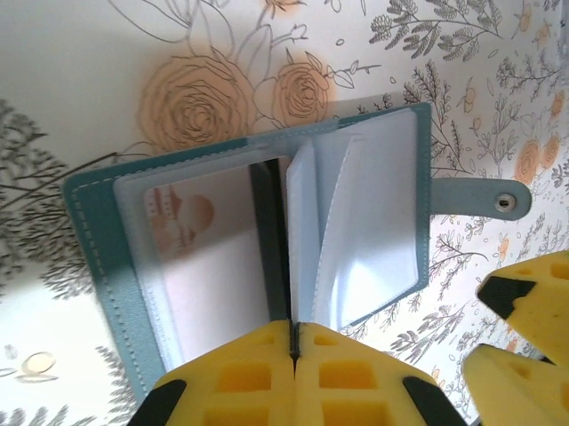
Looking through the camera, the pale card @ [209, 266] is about 4.6 inches away.
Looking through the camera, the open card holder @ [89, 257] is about 4.0 inches away.
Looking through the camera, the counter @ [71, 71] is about 3.6 inches away.
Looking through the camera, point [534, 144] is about 10.3 inches away.
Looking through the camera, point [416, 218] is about 7.1 inches away.
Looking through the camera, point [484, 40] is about 7.6 inches away.
